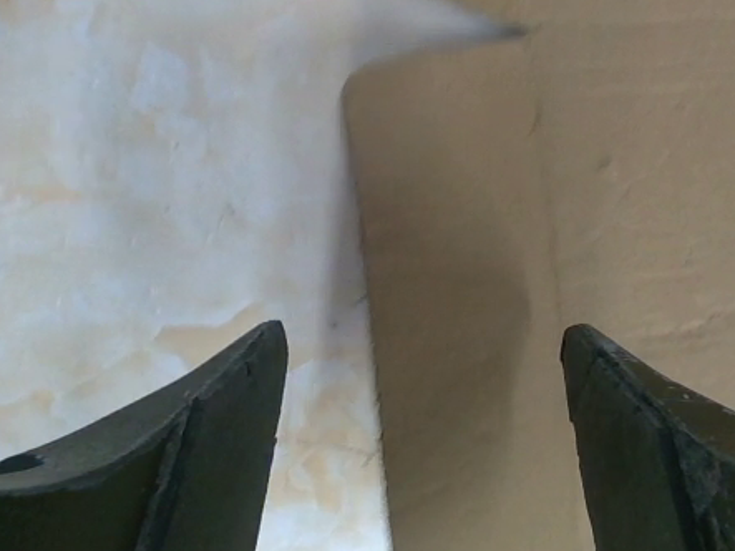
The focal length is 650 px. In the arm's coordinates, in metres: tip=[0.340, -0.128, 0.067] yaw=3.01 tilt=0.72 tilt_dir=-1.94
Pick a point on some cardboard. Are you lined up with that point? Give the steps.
Cardboard: pixel (697, 166)
Going straight down, the gripper lands at: (405, 300)
Gap right in the image ≈ 0.086 m
Gap up in the image ≈ 0.038 m
Image right, in the arm's axes = (cos(yaw), sin(yaw)) = (cos(3.01), sin(3.01)) = (-0.991, 0.131)
Image up, in the arm's axes = (-sin(yaw), cos(yaw)) = (-0.131, -0.991)
Move = gap right × image right + gap up × image up = 0.086 × (-0.991, 0.131) + 0.038 × (-0.131, -0.991) = (-0.090, -0.026) m
Goal = tip + move = (0.340, -0.128) + (-0.090, -0.026) = (0.250, -0.154) m
Distance to move = √((-0.090)² + (-0.026)²) = 0.094 m
Lined up (within 0.02 m)? 0.094 ≥ 0.02, so no
